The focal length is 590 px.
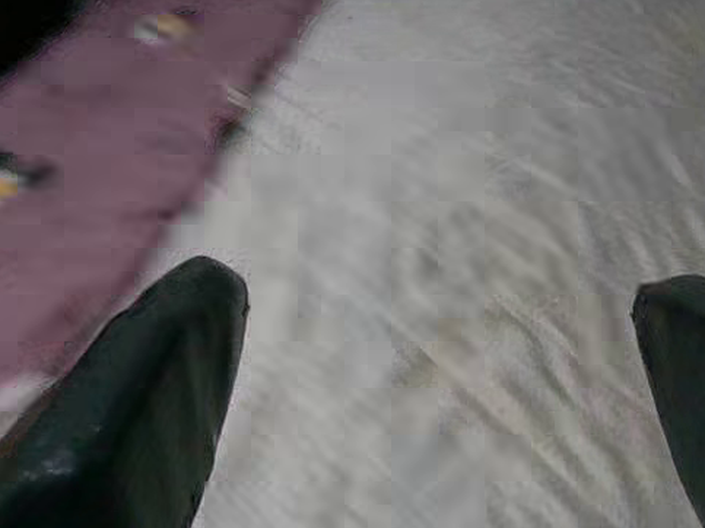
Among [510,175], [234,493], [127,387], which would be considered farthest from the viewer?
[510,175]

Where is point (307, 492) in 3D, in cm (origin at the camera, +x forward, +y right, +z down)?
(43.3, -3.2, 16.6)

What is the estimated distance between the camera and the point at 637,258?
1.892 feet

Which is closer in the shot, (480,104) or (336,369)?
(336,369)

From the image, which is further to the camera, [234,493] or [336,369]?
[336,369]

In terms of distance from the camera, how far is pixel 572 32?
1.002 m

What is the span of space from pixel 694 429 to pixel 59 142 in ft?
2.955

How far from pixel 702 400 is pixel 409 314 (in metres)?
0.473

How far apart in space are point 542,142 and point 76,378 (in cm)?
75.9

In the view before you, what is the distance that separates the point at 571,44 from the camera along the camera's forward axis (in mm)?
966

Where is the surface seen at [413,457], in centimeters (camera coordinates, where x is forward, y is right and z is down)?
(44.4, 4.6, 14.5)

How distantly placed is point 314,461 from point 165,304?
1.310 ft

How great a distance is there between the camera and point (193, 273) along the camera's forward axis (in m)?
0.090

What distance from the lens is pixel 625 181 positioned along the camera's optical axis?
67.3 cm

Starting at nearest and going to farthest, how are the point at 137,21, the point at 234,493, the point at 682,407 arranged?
the point at 682,407 < the point at 234,493 < the point at 137,21

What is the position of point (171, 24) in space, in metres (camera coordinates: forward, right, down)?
(1.091, -0.324, -0.431)

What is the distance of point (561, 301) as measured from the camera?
1.787ft

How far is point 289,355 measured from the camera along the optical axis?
1.741 feet

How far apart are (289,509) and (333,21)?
0.941m

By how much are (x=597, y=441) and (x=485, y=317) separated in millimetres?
148

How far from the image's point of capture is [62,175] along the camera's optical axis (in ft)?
2.545

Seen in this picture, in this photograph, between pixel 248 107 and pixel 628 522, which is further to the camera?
pixel 248 107

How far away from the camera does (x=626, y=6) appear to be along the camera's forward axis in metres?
1.081
